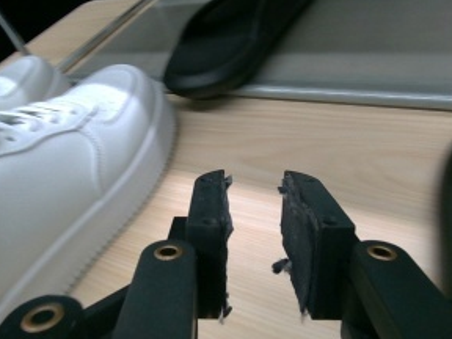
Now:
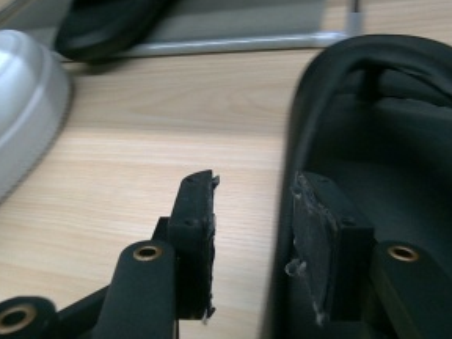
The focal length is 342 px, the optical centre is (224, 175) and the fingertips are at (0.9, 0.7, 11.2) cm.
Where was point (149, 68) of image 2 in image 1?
[259, 111]
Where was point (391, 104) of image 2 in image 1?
out of view
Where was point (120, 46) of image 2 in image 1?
[229, 86]
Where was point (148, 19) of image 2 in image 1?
[259, 57]
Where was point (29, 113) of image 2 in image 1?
[141, 157]
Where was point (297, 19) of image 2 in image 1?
[432, 74]
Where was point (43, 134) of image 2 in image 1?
[150, 177]
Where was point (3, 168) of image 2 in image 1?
[114, 214]
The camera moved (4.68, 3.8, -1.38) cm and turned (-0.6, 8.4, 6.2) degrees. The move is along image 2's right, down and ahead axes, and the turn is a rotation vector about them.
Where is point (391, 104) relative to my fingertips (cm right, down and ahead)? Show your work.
Match in image 1: out of view, so can't triangulate
Depth ≈ 19.7 cm
Right of the camera = (x - centre x) · depth / focal length = (391 - 224) · 19.7 / 342 = 9.6 cm
Down from the camera = (y - centre y) · depth / focal length = (104 - 175) · 19.7 / 342 = -4.1 cm
From the fingertips = (right, down, depth) - fingertips = (9.6, -4.1, 19.7) - (0.9, 0.7, 11.2) = (8.7, -4.8, 8.5) cm
Is that point where the fingertips would close? no
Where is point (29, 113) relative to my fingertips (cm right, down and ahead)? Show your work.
Match in image 1: (141, 157)
Lens distortion: small
Corrected for the turn = (141, 157) rotated by (0.6, -8.4, -6.2) degrees = (84, 165)
Parallax in x = 84 - 29 = 55 px
Pixels from centre = 84 - 224 = -140 px
Depth = (focal length · move right - pixels from centre · move ahead) / parallax = (342 · 4.68 - (-140) · (-1.38)) / 55 = (1600.56 - 193.2) / 55 = 1407.36 / 55 = 25.6 cm
Right of the camera = (x - centre x) · depth / focal length = (29 - 224) · 25.6 / 342 = -14.6 cm
Down from the camera = (y - centre y) · depth / focal length = (113 - 175) · 25.6 / 342 = -4.6 cm
From the fingertips = (right, down, depth) - fingertips = (-14.6, -4.6, 25.6) - (0.9, 0.7, 11.2) = (-15.5, -5.3, 14.4) cm
Is that point where the fingertips would close? no
